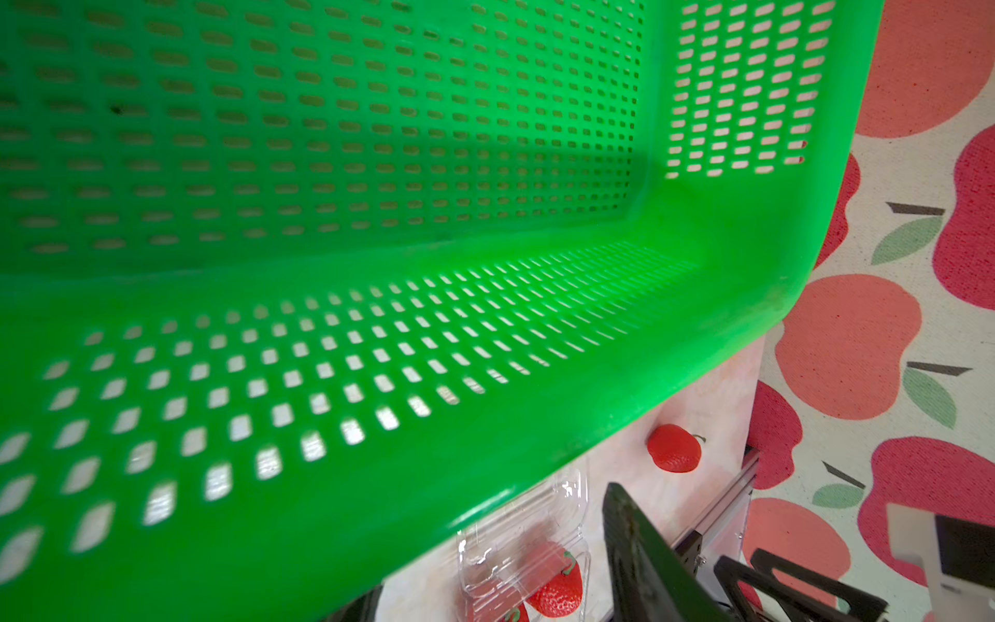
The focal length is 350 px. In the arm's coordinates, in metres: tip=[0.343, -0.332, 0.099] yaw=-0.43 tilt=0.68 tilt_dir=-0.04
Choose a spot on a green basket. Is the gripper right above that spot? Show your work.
Green basket: at (385, 238)
Where the gripper would land: (389, 393)
Gap right in the picture: about 0.002 m
Gap up in the picture: about 0.065 m
Picture right, in the arm's axes = (cos(yaw), sin(yaw)) = (cos(-0.43), sin(-0.43)) = (0.909, -0.417)
Picture up, in the arm's axes = (-sin(yaw), cos(yaw)) = (0.417, 0.909)
Move = gap right * picture right + gap up * picture up = 0.002 * (0.909, -0.417) + 0.065 * (0.417, 0.909) = (0.029, 0.058) m
Goal = tip + move = (0.343, -0.332) + (0.029, 0.058) = (0.372, -0.274) m
Length of the move = sqrt(0.029^2 + 0.058^2) = 0.065 m
Lined up (within 0.02 m)? 0.065 >= 0.02, so no
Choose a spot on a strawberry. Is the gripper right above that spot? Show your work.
Strawberry: at (675, 450)
Where the gripper would land: (389, 393)
Gap right in the picture: about 0.242 m
Gap up in the picture: about -0.116 m
Picture right, in the arm's axes = (cos(yaw), sin(yaw)) = (cos(-0.43), sin(-0.43)) = (0.909, -0.417)
Picture up, in the arm's axes = (-sin(yaw), cos(yaw)) = (0.417, 0.909)
Move = gap right * picture right + gap up * picture up = 0.242 * (0.909, -0.417) + (-0.116) * (0.417, 0.909) = (0.172, -0.206) m
Goal = tip + move = (0.343, -0.332) + (0.172, -0.206) = (0.515, -0.538) m
Length of the move = sqrt(0.172^2 + (-0.206)^2) = 0.268 m
Lined up (within 0.02 m)? 0.268 >= 0.02, so no
